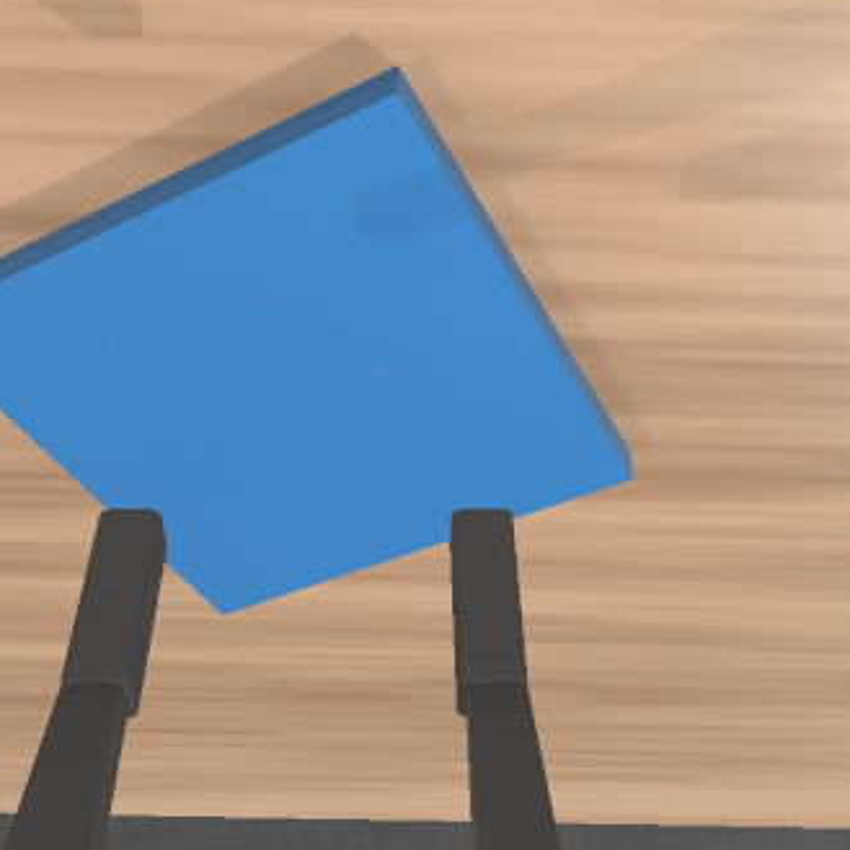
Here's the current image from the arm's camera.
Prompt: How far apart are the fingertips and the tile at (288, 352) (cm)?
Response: Approximately 4.9 centimeters

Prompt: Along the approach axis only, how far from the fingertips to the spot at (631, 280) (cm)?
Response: Approximately 5.3 centimeters

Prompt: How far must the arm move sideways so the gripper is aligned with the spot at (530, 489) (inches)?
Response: 1.3 inches right

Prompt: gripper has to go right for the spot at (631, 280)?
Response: Yes

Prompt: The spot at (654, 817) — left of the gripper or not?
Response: No

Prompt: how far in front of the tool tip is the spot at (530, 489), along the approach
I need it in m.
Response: Approximately 0.046 meters

